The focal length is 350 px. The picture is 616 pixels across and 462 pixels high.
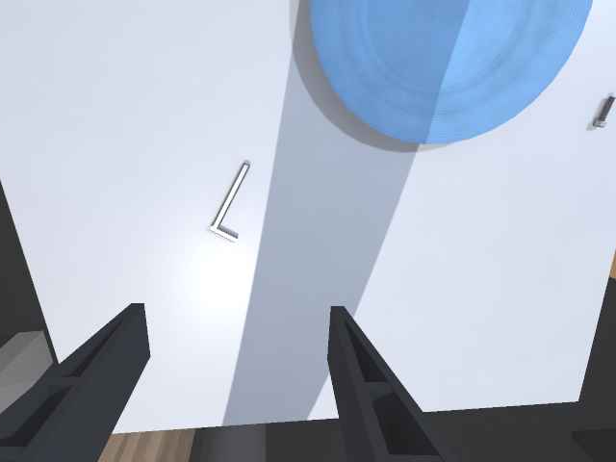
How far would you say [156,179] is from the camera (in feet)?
1.032

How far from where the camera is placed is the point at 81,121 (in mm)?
291

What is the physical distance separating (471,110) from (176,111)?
0.253 metres

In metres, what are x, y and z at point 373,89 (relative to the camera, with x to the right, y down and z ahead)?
(0.053, -0.119, 0.303)

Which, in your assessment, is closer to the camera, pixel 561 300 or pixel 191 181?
pixel 191 181

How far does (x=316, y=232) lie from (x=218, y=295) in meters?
0.121

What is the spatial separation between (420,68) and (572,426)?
214.5cm

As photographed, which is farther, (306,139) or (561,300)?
(561,300)

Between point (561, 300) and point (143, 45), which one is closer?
point (143, 45)

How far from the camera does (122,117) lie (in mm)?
295

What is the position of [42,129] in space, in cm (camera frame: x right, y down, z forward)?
(-23.5, -9.0, 28.9)

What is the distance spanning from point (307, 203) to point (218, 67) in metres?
0.142

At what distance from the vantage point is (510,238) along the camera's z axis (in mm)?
375

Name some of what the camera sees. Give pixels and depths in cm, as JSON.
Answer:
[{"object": "hex key", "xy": [227, 204], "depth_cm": 32.4}, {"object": "plate", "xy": [443, 61], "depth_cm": 31.0}, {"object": "bolt", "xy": [604, 113], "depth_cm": 34.0}]

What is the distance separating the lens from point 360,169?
1.099 ft

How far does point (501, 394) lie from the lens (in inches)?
17.27

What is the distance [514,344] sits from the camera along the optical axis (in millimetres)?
417

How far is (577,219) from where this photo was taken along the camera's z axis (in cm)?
37.7
